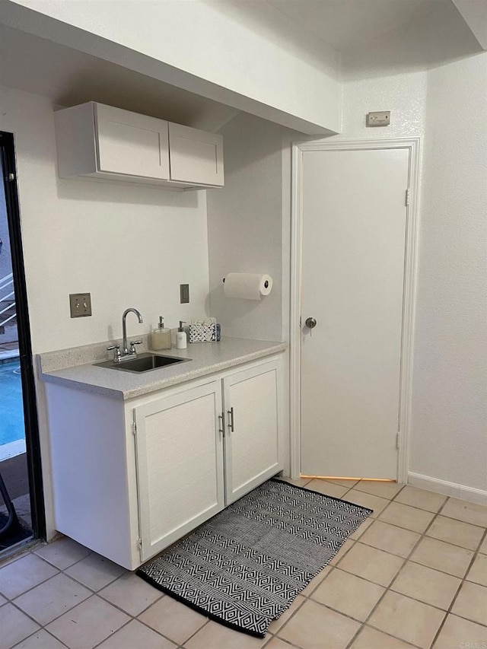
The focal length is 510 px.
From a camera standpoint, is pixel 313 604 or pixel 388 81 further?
pixel 388 81

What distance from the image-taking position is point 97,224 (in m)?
2.52

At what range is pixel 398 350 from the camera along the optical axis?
9.36 feet

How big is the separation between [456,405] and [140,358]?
1726 mm

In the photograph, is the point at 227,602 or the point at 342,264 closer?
the point at 227,602

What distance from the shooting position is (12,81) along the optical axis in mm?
2113

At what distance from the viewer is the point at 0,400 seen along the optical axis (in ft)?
7.61

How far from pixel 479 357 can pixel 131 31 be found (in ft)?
7.26

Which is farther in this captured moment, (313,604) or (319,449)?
(319,449)

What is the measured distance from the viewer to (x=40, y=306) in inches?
90.8

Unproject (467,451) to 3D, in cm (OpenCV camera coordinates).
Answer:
(122, 69, 277)

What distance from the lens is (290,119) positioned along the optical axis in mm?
2453

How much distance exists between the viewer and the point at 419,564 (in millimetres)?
2246

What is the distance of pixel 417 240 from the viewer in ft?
9.04

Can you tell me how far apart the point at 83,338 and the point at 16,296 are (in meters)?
0.38

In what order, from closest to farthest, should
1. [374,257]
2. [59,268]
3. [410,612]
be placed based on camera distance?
[410,612]
[59,268]
[374,257]

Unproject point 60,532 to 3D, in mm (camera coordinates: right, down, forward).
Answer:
(-894, 1019, 2473)

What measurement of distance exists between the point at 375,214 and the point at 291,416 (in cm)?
127

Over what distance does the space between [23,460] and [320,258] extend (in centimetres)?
191

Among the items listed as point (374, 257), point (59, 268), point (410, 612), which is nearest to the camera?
point (410, 612)

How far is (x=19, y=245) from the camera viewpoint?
7.29 ft

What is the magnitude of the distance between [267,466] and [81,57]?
224 cm

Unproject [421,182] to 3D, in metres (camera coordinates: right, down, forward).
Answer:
(0.96, -0.76, 2.72)
